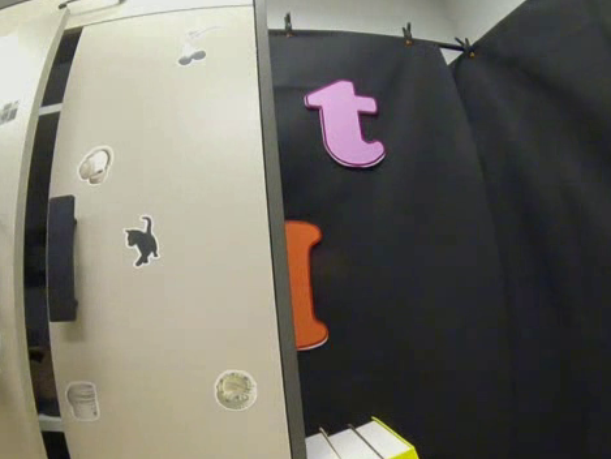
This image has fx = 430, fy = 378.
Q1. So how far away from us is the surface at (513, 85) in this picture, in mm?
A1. Roughly 997 millimeters from the viewpoint.

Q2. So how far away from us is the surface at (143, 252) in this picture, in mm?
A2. Roughly 414 millimeters from the viewpoint.

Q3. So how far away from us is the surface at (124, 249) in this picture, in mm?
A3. Roughly 413 millimeters from the viewpoint.

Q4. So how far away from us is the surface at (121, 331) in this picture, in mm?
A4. Roughly 389 millimeters from the viewpoint.

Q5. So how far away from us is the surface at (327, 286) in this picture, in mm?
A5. Roughly 913 millimeters from the viewpoint.

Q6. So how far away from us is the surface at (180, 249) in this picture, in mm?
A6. Roughly 419 millimeters from the viewpoint.

